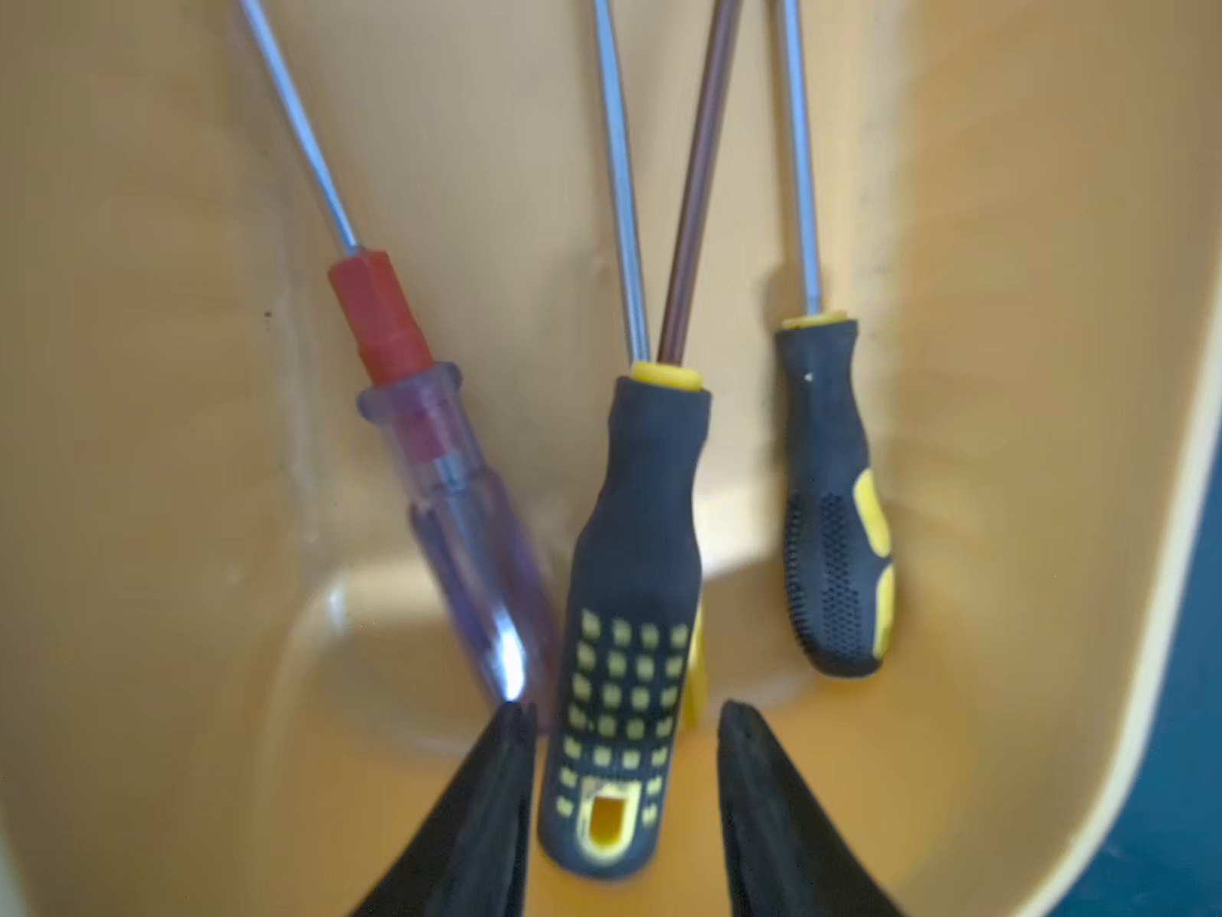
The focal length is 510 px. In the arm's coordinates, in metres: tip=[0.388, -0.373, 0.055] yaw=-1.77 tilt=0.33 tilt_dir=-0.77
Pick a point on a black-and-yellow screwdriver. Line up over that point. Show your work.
Black-and-yellow screwdriver: at (837, 536)
Where the gripper would land: (631, 738)
Gap right in the picture ~ 0.051 m
Gap up in the picture ~ 0.028 m
Picture right, in the arm's axes = (cos(yaw), sin(yaw)) = (cos(-1.77), sin(-1.77)) = (-0.198, -0.980)
Picture up, in the arm's axes = (-sin(yaw), cos(yaw)) = (0.980, -0.198)
Move = gap right * picture right + gap up * picture up = 0.051 * (-0.198, -0.980) + 0.028 * (0.980, -0.198) = (0.017, -0.056) m
Goal = tip + move = (0.388, -0.373) + (0.017, -0.056) = (0.405, -0.429) m
Length of the move = sqrt(0.017**2 + (-0.056)**2) = 0.059 m
Lined up before moving (within 0.02 m)? 0.059 >= 0.02, so no
